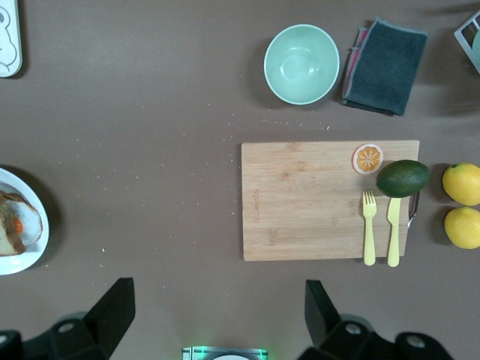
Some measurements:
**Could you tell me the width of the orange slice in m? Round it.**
Somewhere near 0.06 metres.

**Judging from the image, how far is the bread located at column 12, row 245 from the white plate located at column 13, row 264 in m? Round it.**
Best guess: 0.07 metres.

